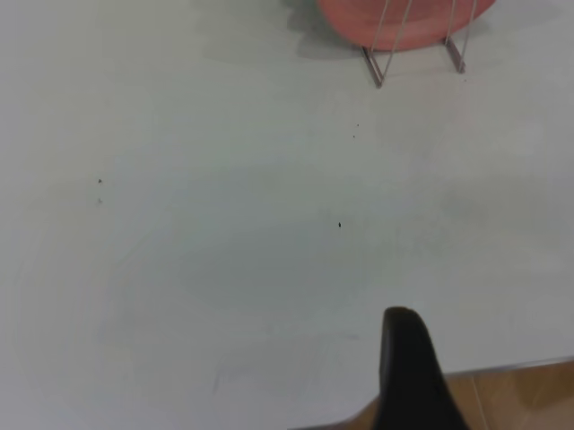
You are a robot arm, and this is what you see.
Question: Give me the depth of pixel (358,209). (in inches) Digits only.
Answer: 18.8

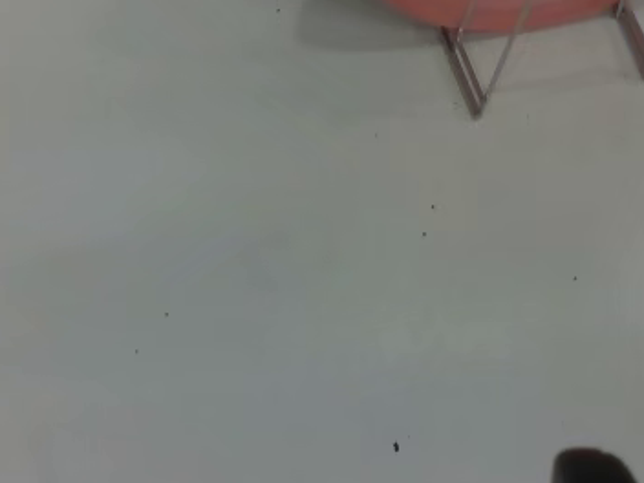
Question: Give me the depth of pixel (364,399). (in inches) Digits only.
Answer: 17.6

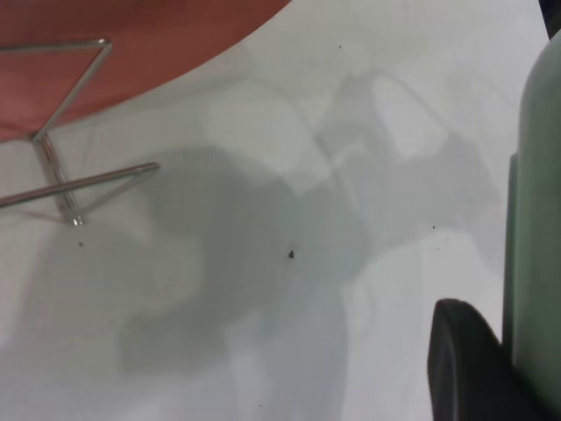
Question: Give me the depth of pixel (2,248). (in inches) Digits only.
Answer: 8.6

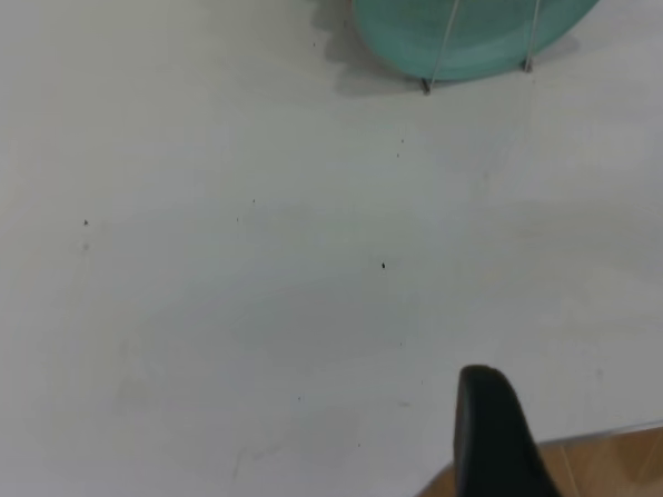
Question: Give me the depth of pixel (547,394). (in inches) Digits only.
Answer: 16.7

